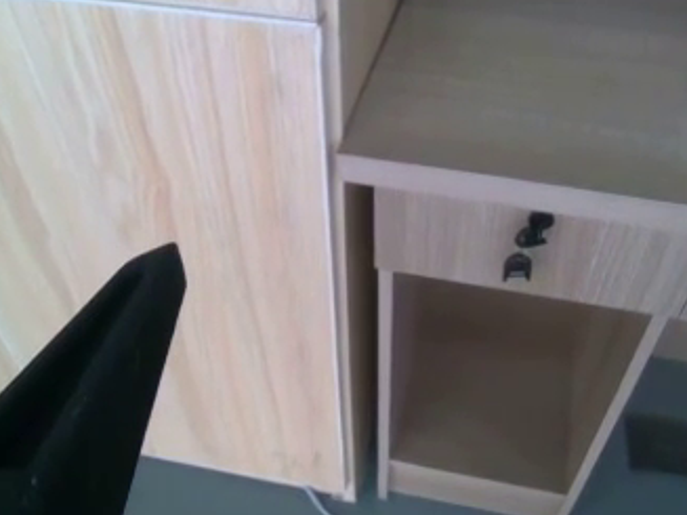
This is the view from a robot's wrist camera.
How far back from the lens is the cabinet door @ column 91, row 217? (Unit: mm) Approx. 686 millimeters
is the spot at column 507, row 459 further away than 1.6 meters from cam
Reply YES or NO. NO
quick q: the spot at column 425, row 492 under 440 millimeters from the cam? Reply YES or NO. NO
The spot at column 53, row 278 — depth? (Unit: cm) Approx. 77.4 centimeters
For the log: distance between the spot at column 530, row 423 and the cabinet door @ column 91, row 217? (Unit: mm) Approx. 679 millimeters
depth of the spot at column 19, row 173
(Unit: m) Approx. 0.663 meters
